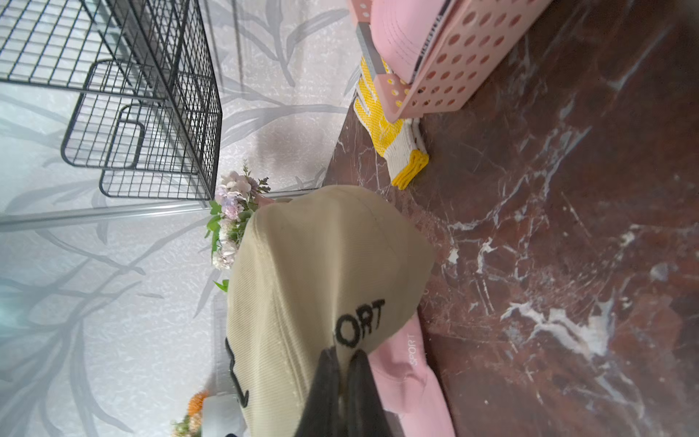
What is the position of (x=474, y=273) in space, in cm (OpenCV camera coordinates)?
(15.2, 5.6, 27.9)

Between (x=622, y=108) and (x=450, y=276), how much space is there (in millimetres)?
212

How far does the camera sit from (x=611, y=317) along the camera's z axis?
0.561 ft

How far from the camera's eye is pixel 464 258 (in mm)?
291

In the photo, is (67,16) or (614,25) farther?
(67,16)

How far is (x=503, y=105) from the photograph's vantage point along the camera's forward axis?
0.739 ft

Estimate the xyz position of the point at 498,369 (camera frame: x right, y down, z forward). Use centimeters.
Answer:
(16.9, 14.9, 26.2)

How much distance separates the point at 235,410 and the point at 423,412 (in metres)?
0.493

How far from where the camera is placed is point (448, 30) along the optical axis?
171 mm

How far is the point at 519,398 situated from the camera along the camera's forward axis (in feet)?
0.802

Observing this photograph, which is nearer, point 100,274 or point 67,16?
point 67,16

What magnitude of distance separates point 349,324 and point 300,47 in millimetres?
498

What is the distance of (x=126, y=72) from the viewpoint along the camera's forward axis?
381 mm

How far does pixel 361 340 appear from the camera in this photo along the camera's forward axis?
90 millimetres

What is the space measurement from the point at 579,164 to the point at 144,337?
96.3 centimetres

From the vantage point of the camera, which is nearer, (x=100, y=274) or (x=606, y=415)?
(x=606, y=415)

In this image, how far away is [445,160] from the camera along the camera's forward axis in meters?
0.301
